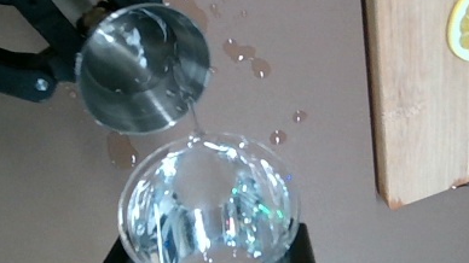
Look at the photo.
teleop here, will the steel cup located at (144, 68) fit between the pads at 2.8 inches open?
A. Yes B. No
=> A
